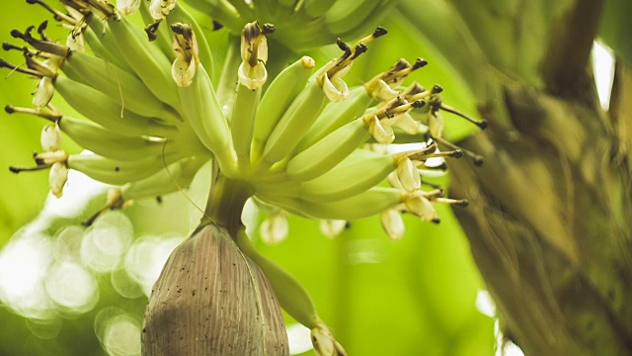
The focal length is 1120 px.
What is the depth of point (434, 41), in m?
0.895
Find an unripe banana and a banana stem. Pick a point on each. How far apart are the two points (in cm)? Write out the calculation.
Unripe banana: pixel (340, 206), depth ≈ 71.8 cm
Banana stem: pixel (226, 203), depth ≈ 69.6 cm
Difference in the image plane ≈ 7.1 cm
Depth difference = 71.8 - 69.6 = 2.2 cm
Straight-line distance = sqrt(difference in the image plane^2 + depth difference^2) = sqrt(7.1^2 + 2.2^2) = 7.4 cm
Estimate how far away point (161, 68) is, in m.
0.681
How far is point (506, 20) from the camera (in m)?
0.872
